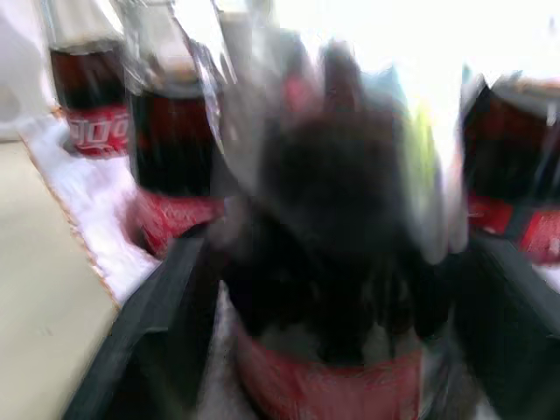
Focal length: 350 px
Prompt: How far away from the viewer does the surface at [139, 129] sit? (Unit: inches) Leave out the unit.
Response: 4.3

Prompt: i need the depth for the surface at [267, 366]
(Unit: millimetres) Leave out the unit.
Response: 75

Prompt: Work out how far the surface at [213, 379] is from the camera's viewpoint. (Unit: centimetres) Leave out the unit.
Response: 8.0

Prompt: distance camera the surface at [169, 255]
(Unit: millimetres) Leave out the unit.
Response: 74

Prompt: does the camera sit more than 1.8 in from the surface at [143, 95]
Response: yes

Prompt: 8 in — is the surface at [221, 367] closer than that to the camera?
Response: yes

